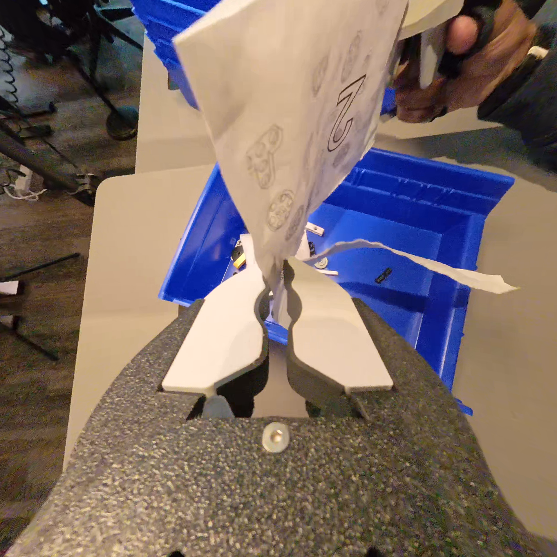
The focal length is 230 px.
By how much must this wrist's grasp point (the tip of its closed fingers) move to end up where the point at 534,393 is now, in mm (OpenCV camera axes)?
(290, 140, 120)

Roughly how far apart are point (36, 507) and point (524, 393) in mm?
1788

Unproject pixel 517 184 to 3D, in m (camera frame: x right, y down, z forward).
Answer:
(0.326, -0.128, 0.319)

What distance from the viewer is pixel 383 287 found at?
0.989 feet

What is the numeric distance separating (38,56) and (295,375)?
112.26 inches

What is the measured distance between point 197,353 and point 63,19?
248.4 centimetres

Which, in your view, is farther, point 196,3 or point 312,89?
point 196,3

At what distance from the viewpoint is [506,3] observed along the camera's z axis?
19.0cm

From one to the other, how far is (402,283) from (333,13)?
283 millimetres

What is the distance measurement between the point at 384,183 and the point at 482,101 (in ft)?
0.465

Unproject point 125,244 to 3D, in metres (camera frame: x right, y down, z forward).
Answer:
(-0.230, -0.050, 0.351)

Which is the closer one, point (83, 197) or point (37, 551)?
point (37, 551)

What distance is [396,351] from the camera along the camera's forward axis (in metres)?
0.073

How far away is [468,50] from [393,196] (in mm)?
125

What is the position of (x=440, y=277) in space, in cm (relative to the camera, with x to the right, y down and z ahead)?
(19.5, -0.2, 28.0)

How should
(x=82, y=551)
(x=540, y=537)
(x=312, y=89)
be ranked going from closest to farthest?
(x=82, y=551) → (x=312, y=89) → (x=540, y=537)

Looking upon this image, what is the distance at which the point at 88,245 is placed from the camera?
131.4 centimetres

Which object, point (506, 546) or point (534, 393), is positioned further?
point (534, 393)

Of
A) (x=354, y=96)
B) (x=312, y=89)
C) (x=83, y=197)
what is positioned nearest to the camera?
(x=312, y=89)

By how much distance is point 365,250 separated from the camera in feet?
1.030

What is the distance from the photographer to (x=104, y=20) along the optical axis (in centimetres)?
143.5

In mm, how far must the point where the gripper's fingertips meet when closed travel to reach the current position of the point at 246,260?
170

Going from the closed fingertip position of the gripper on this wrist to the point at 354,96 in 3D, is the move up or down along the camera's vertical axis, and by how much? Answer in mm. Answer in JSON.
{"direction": "up", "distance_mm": 80}

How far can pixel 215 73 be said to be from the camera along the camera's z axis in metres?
0.049

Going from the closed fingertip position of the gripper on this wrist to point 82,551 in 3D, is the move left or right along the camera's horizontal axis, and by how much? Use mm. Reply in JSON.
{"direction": "left", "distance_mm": 30}

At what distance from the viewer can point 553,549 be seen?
0.233 m

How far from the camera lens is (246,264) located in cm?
32.1
